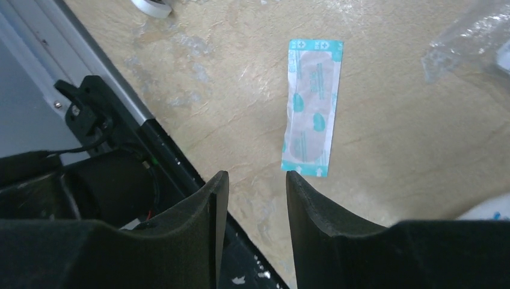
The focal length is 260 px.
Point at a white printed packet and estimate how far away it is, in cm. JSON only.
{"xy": [316, 55], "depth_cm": 16.1}
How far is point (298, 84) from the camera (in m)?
0.170
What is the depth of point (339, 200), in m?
0.183
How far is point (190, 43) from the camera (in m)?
0.196
